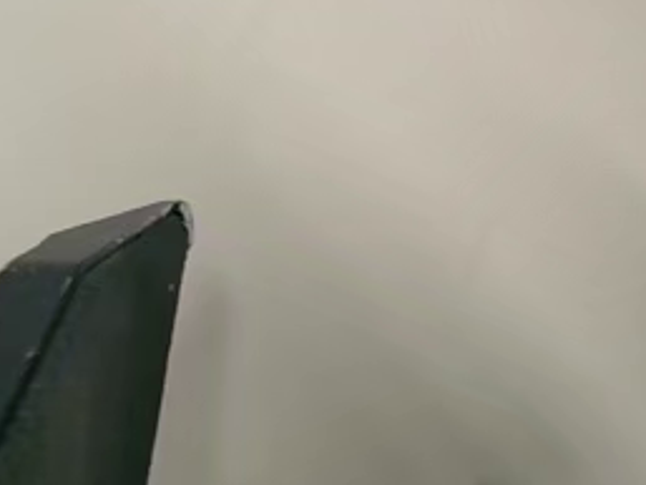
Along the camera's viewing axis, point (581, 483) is 11.2 centimetres out.
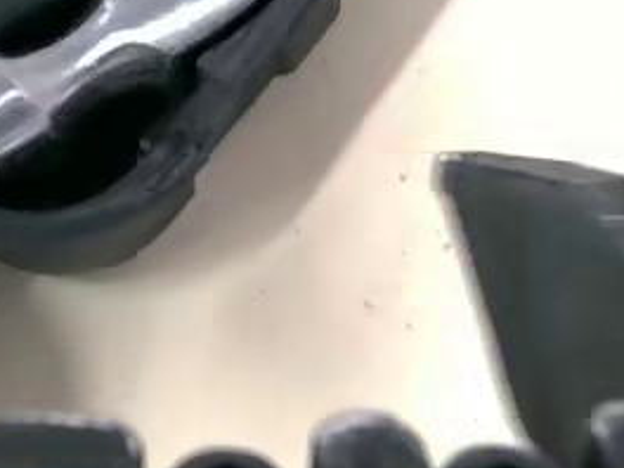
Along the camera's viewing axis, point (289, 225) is 15.8 centimetres out.
